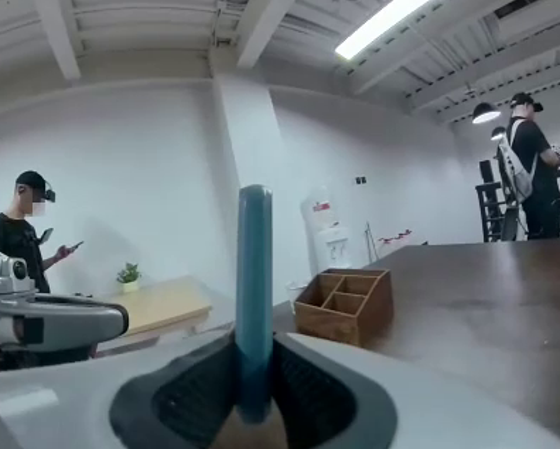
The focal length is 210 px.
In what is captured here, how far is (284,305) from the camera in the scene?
67.6cm

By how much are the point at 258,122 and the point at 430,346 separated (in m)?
1.903

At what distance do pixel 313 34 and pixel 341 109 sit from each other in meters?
1.011

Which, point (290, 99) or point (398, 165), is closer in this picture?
point (290, 99)

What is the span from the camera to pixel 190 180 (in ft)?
5.584

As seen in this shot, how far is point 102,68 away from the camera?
128.1 cm

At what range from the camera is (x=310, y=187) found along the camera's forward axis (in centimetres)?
225.4

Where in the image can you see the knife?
(253, 276)

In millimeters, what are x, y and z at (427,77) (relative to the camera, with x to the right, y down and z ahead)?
(2456, -2371, 2776)

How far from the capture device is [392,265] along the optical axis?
0.844 meters

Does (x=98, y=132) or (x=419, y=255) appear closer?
(x=419, y=255)

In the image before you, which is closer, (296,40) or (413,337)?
(413,337)

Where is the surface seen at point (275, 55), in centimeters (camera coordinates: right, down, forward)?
(-1.1, -189.9, 206.5)

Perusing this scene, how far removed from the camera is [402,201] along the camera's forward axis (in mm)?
2996

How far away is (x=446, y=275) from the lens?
1.970 ft

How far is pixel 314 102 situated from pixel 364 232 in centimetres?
168.7

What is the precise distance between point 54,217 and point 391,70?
375.4cm

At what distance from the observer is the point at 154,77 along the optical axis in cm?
151.4
